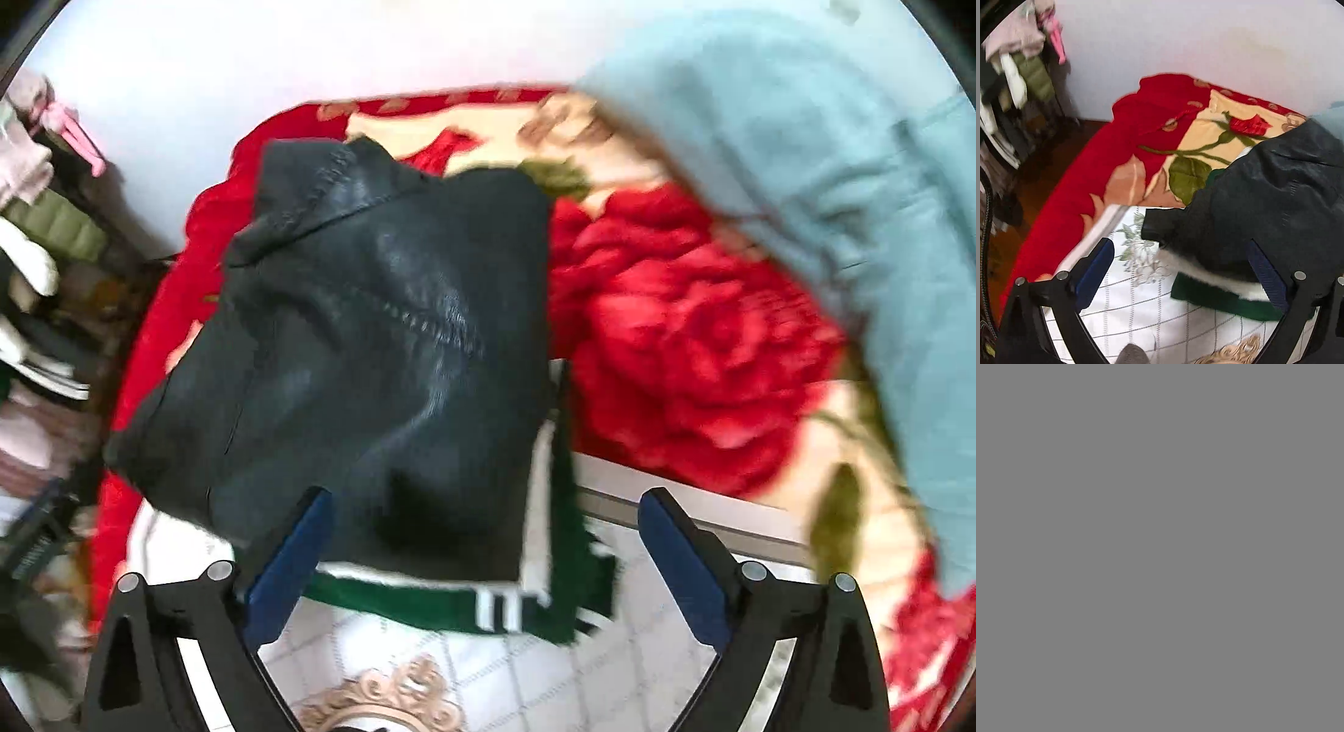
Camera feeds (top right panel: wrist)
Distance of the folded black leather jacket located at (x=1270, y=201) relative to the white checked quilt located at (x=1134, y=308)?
approx 0.315 m
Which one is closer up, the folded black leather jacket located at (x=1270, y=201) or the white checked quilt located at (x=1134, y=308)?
The closer one is the folded black leather jacket.
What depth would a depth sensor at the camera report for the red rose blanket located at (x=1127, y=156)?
About 0.483 m.
